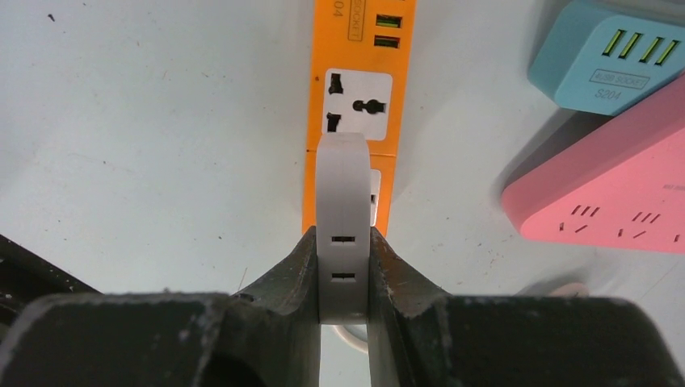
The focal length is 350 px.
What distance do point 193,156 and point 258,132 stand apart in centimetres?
4.1

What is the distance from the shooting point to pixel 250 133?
206 millimetres

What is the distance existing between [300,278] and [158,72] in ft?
0.54

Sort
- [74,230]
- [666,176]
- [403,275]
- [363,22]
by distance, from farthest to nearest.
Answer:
[74,230], [666,176], [363,22], [403,275]

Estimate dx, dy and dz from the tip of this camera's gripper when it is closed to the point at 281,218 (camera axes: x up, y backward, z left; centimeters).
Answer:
(0.2, -7.4, 4.0)

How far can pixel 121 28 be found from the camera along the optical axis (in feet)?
0.60

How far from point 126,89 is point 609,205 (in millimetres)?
284

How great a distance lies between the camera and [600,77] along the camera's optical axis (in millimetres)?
182

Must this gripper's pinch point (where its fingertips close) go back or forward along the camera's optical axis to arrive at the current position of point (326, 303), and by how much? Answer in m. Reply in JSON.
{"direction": "back", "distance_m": 0.034}

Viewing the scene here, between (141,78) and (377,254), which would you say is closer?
(377,254)

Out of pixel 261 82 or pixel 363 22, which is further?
pixel 261 82

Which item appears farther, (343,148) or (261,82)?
(261,82)

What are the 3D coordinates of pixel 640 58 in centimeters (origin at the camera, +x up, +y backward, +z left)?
(7.1, -17.8, -15.3)

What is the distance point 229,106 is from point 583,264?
27.5cm

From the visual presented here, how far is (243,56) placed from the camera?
193mm

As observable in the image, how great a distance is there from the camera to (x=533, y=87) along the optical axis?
217 mm

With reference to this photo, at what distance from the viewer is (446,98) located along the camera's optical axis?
21.3cm

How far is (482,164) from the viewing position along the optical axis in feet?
0.75

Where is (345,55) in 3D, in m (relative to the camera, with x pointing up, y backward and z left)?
(0.069, -0.170, 0.000)

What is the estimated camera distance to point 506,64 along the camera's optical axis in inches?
8.29

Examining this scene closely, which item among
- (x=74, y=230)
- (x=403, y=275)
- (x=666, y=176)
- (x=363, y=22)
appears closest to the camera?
(x=403, y=275)

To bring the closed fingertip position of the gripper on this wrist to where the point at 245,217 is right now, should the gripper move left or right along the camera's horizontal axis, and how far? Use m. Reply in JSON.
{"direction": "left", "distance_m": 0.063}

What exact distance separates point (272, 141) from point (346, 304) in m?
0.12

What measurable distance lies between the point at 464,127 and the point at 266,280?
174mm

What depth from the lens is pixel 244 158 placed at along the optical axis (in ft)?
0.69

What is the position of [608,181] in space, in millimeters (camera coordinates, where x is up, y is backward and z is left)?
(8, -190, -146)

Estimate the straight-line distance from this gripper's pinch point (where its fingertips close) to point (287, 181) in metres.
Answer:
0.08
